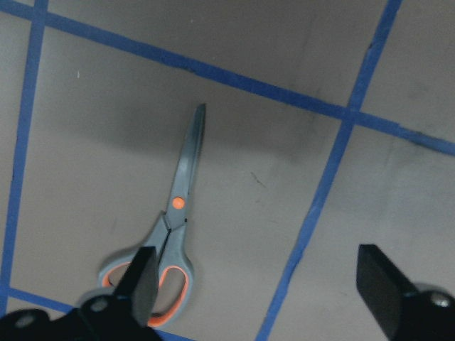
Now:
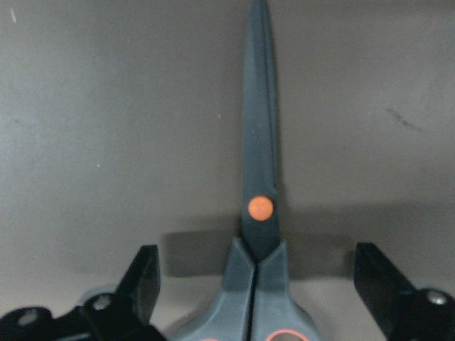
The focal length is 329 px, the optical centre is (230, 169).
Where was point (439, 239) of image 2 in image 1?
[262, 240]
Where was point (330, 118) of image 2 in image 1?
[223, 170]
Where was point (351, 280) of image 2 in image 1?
[216, 250]
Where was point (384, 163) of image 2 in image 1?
[244, 197]
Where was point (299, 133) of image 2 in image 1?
[207, 173]
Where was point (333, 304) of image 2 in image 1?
[205, 259]
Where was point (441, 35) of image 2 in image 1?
[283, 145]
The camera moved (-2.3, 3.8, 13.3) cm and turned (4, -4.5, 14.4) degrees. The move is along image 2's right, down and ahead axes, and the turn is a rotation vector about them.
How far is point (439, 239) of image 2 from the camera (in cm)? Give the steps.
In image 1: (262, 240)
Lens distortion: small
Corrected for the turn = (262, 240) rotated by (-4, 4.5, -14.4) degrees = (309, 251)
Disparity in x = 309 - 439 = -130 px
Pixels from centre = 309 - 230 = 79 px
Depth = (focal length × move right - pixels from centre × move ahead) / disparity = (329 × (-2.3) - 79 × 13.3) / (-130) = (-756.7 - 1050.7) / (-130) = -1807.4 / (-130) = 13.9 cm
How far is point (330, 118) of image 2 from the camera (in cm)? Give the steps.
In image 1: (223, 170)
Lens distortion: small
Corrected for the turn = (223, 170) rotated by (-4, 4.5, -14.4) degrees = (252, 191)
Disparity in x = 252 - 330 = -78 px
Pixels from centre = 252 - 230 = 22 px
Depth = (focal length × move right - pixels from centre × move ahead) / disparity = (329 × (-2.3) - 22 × 13.3) / (-78) = (-756.7 - 292.6) / (-78) = -1049.3 / (-78) = 13.5 cm
